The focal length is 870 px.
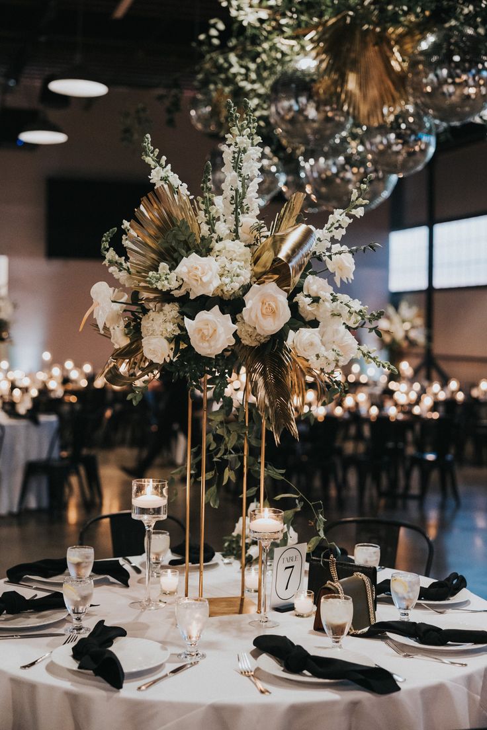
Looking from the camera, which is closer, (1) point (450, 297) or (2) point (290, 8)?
(2) point (290, 8)

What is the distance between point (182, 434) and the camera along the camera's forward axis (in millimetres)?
10047

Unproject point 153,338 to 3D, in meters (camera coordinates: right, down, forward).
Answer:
(-0.22, -0.07, 2.12)

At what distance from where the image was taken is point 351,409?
10828 mm

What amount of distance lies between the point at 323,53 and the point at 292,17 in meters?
0.78

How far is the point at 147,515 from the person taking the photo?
2.39 m

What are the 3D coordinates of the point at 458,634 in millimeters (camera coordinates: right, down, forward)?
(525, 658, 2117)

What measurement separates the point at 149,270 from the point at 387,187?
2.52 meters

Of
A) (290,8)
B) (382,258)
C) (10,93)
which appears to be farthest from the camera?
(382,258)

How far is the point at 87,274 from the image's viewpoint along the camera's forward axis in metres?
14.8

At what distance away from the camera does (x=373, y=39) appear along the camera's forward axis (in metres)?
3.76

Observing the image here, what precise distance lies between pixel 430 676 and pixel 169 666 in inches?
23.2

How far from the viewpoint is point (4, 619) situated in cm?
226

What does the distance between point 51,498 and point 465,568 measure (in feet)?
12.0

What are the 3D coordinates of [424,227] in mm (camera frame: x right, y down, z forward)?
(3301, -2517, 15836)

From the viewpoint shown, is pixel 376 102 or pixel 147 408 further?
pixel 147 408

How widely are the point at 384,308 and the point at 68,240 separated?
6.03 metres

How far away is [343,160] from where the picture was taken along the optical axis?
171 inches

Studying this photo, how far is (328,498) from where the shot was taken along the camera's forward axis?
28.0 feet

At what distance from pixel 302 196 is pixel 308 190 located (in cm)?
215

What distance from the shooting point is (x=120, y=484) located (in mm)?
9219

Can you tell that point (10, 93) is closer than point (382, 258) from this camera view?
Yes

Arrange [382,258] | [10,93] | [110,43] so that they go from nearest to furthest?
[110,43]
[10,93]
[382,258]
